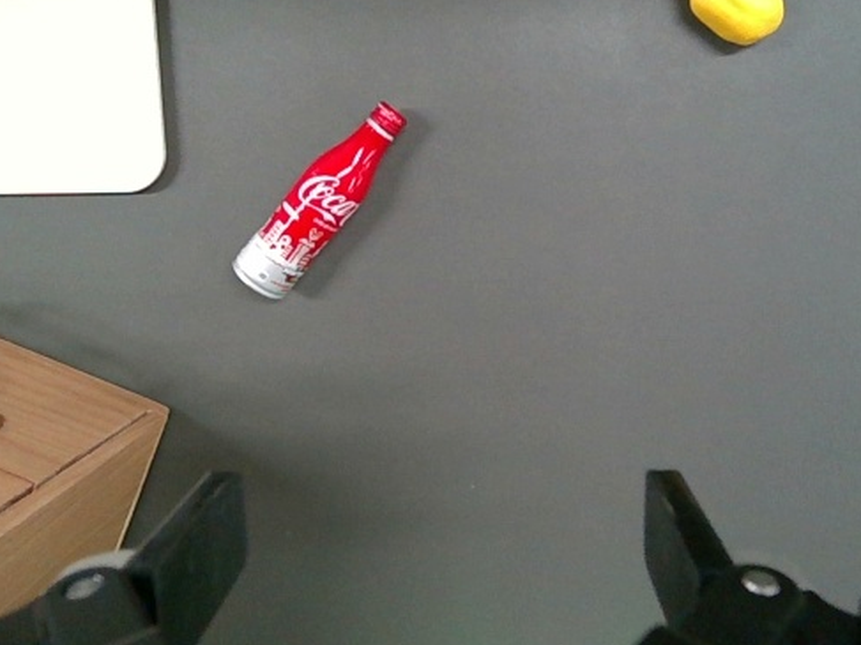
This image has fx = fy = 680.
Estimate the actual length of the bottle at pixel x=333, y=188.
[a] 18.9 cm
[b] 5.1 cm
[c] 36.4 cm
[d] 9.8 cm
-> a
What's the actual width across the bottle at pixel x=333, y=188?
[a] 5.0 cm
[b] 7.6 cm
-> a
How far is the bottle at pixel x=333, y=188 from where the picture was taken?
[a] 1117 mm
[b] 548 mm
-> b
